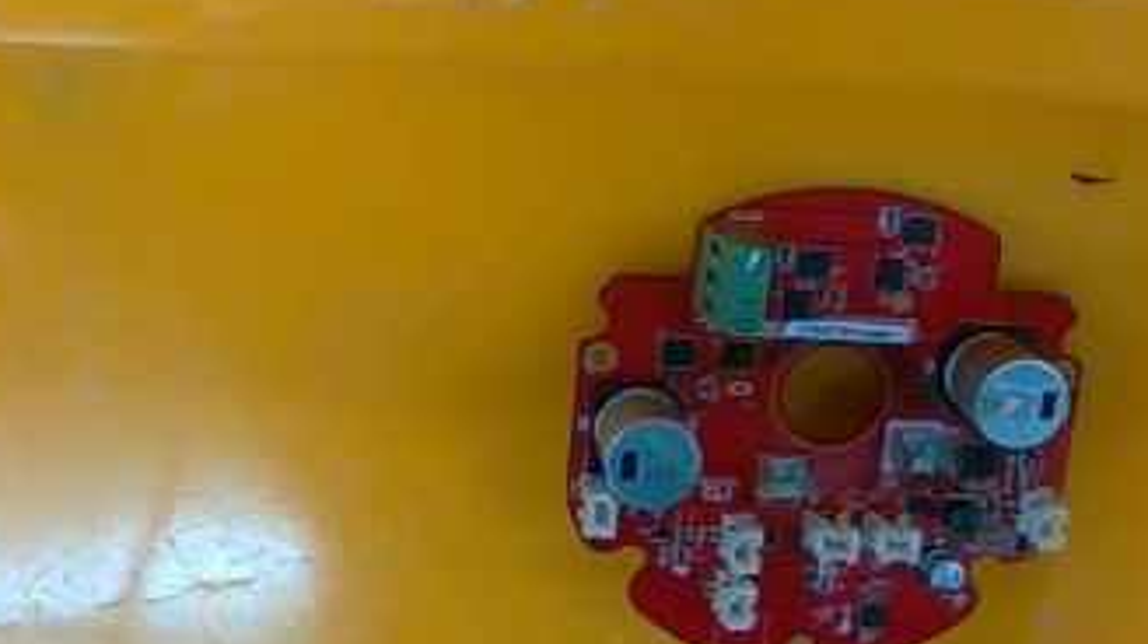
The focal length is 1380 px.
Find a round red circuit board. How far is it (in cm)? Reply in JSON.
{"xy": [817, 453], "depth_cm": 24.5}
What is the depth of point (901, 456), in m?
0.246
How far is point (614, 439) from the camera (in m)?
0.227
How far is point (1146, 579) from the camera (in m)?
0.270
